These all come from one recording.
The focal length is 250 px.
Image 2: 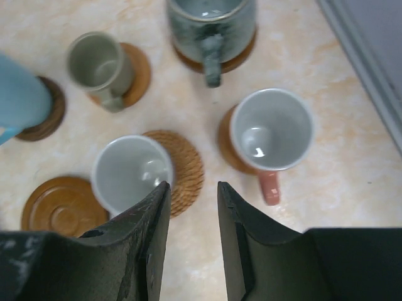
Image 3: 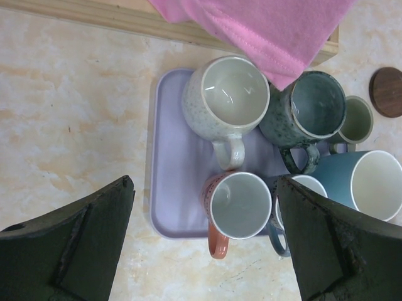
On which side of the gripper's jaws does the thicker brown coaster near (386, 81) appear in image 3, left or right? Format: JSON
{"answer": "right"}
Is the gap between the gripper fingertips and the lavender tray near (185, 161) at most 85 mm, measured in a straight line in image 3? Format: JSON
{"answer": false}
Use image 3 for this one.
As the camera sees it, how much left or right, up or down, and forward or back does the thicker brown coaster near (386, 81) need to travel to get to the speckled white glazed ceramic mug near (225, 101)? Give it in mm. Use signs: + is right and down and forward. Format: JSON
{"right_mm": -286, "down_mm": 53, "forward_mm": -85}
